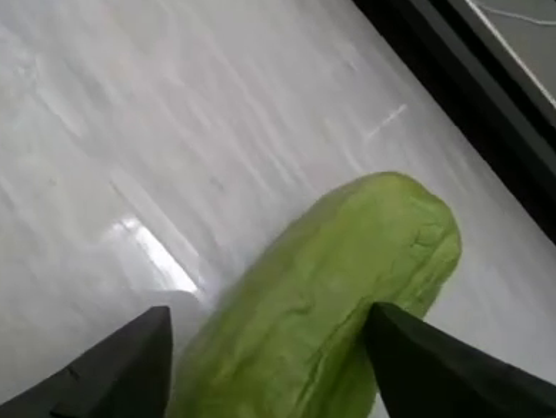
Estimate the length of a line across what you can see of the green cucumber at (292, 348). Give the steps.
Actual size: about 4.5 cm
Opposite edges: (221, 303), (373, 400)
Size in the image = sqrt((373 - 221)^2 + (400 - 303)^2) = 180 px
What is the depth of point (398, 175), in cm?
11.9
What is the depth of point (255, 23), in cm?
16.5
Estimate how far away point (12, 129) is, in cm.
14.7
